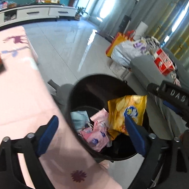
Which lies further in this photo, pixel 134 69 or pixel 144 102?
pixel 134 69

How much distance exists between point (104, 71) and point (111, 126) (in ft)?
2.578

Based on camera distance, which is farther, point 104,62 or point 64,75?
point 104,62

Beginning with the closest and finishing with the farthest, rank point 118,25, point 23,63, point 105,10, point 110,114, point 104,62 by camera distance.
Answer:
point 23,63, point 110,114, point 104,62, point 118,25, point 105,10

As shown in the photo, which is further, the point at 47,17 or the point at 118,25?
the point at 118,25

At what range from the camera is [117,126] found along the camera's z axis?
8.81 inches

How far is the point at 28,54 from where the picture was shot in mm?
195

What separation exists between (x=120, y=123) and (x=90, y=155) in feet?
0.378

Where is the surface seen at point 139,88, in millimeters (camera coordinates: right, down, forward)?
(323, -39, 634)

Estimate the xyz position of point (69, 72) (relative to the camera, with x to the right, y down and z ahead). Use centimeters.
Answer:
(-21.0, -18.7, 77.0)

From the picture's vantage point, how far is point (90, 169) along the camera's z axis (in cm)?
12.2

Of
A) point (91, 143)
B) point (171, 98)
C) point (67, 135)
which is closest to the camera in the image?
point (171, 98)

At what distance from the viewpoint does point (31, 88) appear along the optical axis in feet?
0.515

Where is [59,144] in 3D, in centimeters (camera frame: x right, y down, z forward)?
(-5.4, 7.9, 12.8)

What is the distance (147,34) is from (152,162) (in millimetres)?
1870

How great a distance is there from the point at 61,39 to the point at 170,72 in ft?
4.051

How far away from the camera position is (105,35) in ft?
5.269

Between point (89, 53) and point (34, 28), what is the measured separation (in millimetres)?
978

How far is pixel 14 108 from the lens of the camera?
0.123 m

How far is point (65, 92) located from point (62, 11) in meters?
1.829

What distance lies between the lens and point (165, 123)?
53.8cm

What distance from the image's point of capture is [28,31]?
0.890 m

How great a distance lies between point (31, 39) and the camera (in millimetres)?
813
